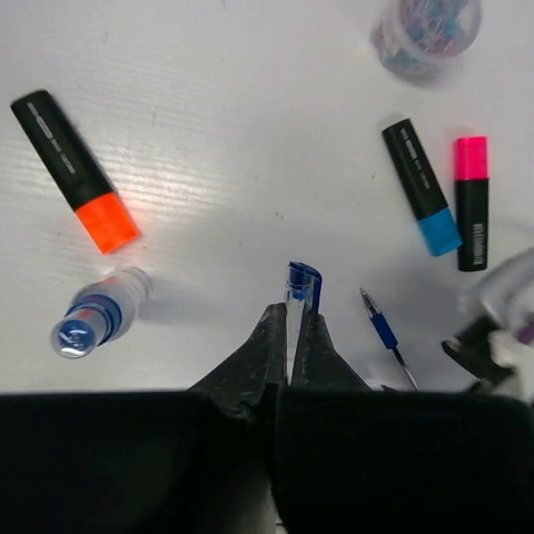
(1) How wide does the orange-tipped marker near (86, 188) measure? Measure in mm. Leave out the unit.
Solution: 26
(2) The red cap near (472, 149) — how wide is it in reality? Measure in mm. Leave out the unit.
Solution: 24
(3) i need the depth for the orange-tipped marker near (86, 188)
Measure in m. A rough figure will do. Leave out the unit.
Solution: 0.27
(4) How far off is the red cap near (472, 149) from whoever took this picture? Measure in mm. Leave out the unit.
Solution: 331
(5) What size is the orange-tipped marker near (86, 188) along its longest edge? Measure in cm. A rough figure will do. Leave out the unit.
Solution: 10
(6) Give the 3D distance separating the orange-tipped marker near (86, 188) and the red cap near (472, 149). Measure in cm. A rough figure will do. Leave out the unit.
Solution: 27
